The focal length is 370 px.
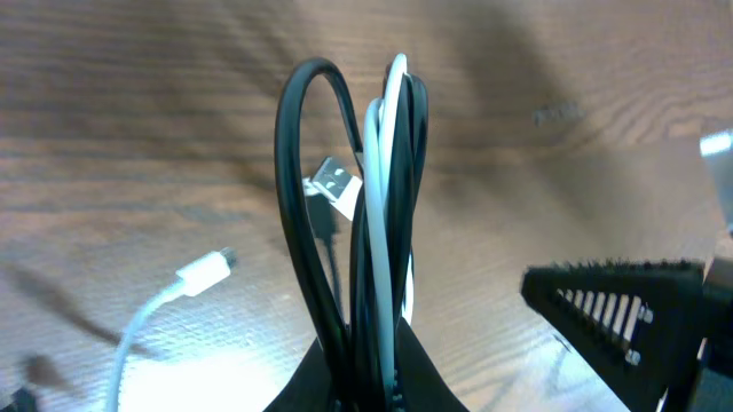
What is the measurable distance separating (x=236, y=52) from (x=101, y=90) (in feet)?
0.24

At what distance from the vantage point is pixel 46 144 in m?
0.18

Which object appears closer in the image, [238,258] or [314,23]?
[238,258]

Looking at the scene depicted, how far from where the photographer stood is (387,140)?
0.08 meters

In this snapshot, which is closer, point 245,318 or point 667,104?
point 245,318

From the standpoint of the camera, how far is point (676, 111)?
0.50m

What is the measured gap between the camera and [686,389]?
0.14 metres

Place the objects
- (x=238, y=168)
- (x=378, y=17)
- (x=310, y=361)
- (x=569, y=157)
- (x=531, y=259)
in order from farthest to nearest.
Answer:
(x=569, y=157), (x=531, y=259), (x=378, y=17), (x=238, y=168), (x=310, y=361)

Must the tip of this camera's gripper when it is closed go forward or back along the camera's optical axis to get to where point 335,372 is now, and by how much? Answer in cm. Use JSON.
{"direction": "back", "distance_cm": 2.9}

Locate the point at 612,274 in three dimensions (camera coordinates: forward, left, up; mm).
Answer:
(174, -115, -32)

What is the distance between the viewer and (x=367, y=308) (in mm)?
68

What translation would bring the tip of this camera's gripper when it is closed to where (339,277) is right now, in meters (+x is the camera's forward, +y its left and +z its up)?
(0.154, 0.019, -0.014)

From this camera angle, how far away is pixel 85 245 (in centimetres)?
18.3

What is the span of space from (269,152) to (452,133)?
151 millimetres

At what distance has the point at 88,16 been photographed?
188mm

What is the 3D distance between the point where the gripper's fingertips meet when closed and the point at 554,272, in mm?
144

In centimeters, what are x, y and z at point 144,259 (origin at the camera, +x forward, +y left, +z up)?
(19.5, 11.9, -2.8)

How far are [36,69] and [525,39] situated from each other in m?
0.37

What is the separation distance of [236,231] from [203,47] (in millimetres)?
108

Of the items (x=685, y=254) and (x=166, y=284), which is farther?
(x=685, y=254)

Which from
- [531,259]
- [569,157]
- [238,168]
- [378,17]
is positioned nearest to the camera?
[238,168]

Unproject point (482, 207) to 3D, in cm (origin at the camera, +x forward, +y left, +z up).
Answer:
(31.6, -9.6, -0.1)

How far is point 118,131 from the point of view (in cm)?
19.2

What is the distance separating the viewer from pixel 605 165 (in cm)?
41.0

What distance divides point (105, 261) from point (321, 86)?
0.16 meters

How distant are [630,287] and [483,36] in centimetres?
24.8

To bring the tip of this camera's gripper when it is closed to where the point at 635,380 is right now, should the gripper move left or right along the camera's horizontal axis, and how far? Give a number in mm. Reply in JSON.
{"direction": "right", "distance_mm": 115}
